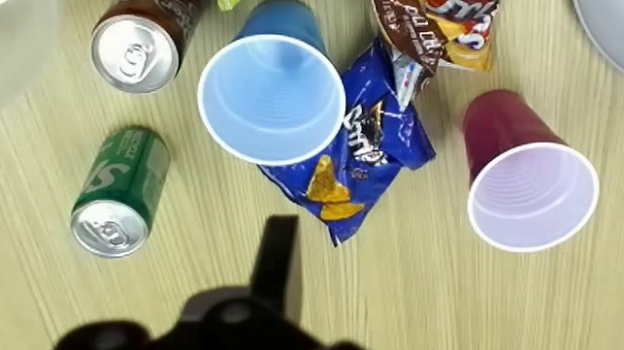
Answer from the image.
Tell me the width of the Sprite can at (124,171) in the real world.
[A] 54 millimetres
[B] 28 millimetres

[A] 54 millimetres

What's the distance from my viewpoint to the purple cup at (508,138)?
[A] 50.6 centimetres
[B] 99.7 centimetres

[A] 50.6 centimetres

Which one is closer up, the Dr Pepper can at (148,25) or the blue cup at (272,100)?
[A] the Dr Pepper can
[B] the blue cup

[A] the Dr Pepper can

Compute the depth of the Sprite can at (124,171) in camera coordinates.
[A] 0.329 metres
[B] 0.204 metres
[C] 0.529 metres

[C] 0.529 metres

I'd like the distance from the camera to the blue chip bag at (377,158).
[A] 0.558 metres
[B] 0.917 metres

[A] 0.558 metres

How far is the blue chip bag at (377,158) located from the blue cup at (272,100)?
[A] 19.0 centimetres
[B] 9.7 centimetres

[B] 9.7 centimetres

